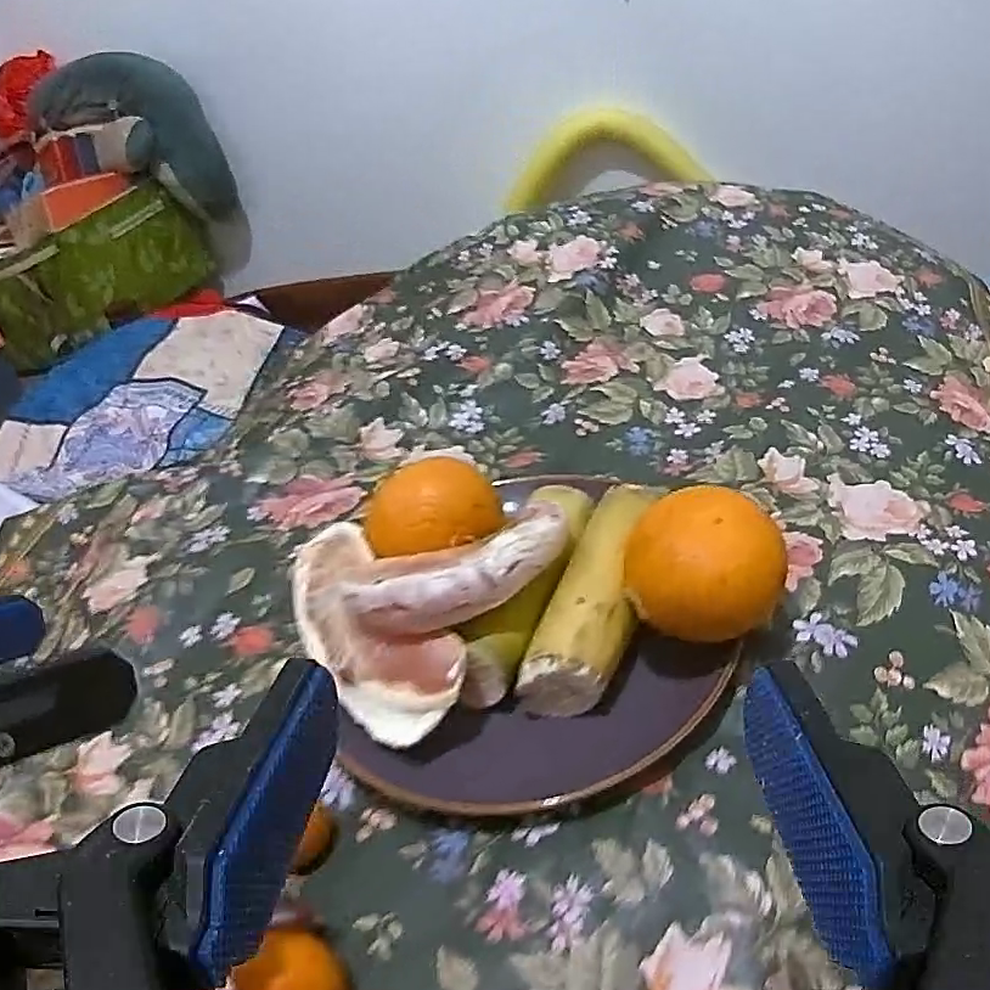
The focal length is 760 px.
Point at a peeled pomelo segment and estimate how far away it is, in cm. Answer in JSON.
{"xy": [426, 594], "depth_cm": 27.8}
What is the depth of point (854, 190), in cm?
133.2
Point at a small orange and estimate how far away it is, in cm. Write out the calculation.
Location: (703, 555)
Edge pixels: (624, 563), (786, 563)
Size in pixels = 786 - 624 = 162 px
Physical size ≈ 6.2 cm
Distance from the camera = focal length × physical size / size in pixels = 760 × 6.2 / 162 = 29.1 cm
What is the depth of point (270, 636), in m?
0.348
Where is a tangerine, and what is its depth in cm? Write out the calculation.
Location: (433, 505)
Edge pixels: (363, 521), (494, 488)
Size in pixels = √((494 - 363)² + (521 - 488)²) = 135 px
Physical size ≈ 6.0 cm
Distance from the camera = focal length × physical size / size in pixels = 760 × 6.0 / 135 = 33.8 cm
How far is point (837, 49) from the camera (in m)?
1.155
